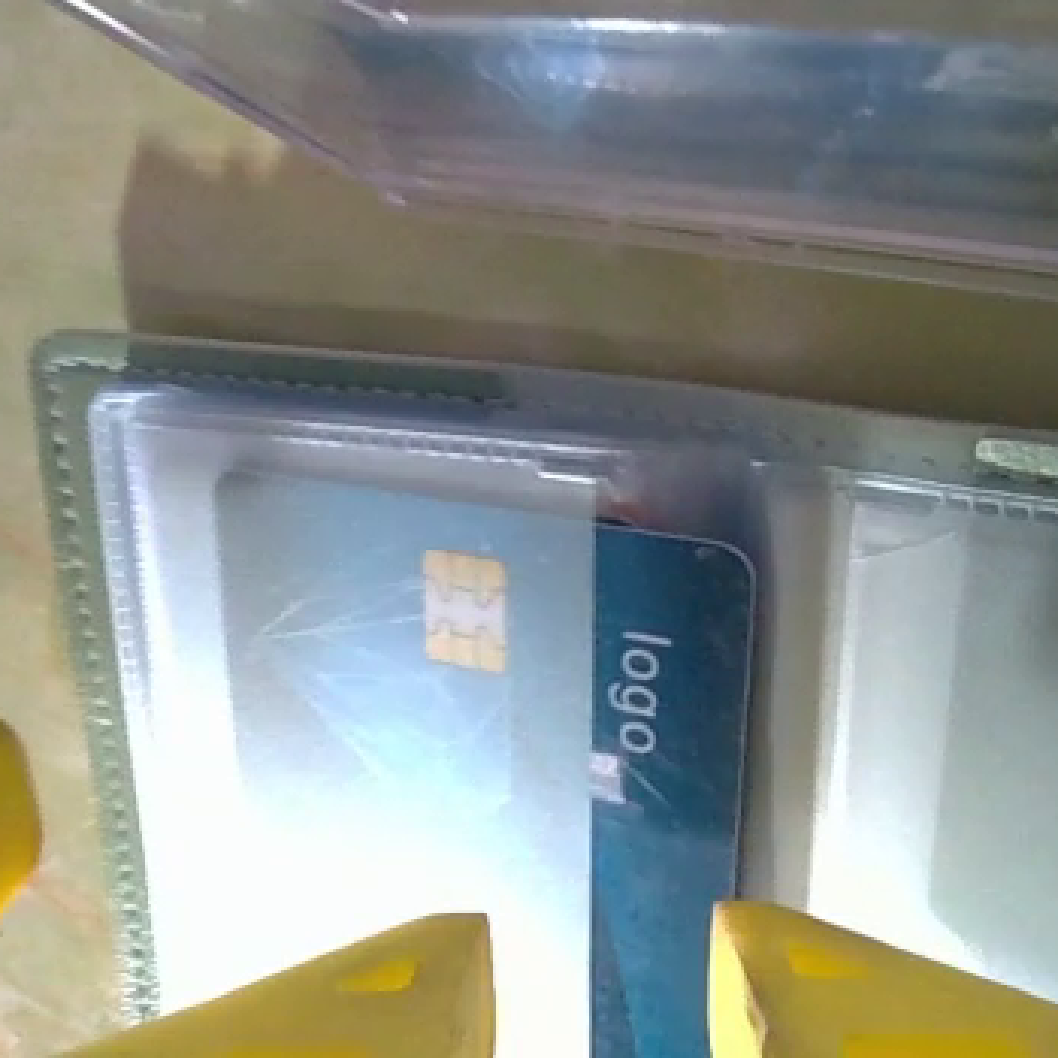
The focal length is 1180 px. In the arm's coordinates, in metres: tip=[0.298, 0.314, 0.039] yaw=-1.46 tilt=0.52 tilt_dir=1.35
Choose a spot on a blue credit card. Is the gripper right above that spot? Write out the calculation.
Blue credit card: pixel (666, 684)
Spot straight below the gripper: (680, 869)
Gap right in the picture ~ -0.001 m
Gap up in the picture ~ 0.018 m
Picture right, in the arm's axes = (cos(yaw), sin(yaw)) = (cos(-1.46), sin(-1.46)) = (0.111, -0.994)
Picture up, in the arm's axes = (-sin(yaw), cos(yaw)) = (0.994, 0.111)
Move = gap right * picture right + gap up * picture up = -0.001 * (0.111, -0.994) + 0.018 * (0.994, 0.111) = (0.018, 0.003) m
Target = tip + move = (0.298, 0.314) + (0.018, 0.003) = (0.316, 0.317) m
Length of the move = sqrt(0.018**2 + 0.003**2) = 0.018 m
Lined up (within 0.02 m)? 0.018 < 0.02, so yes
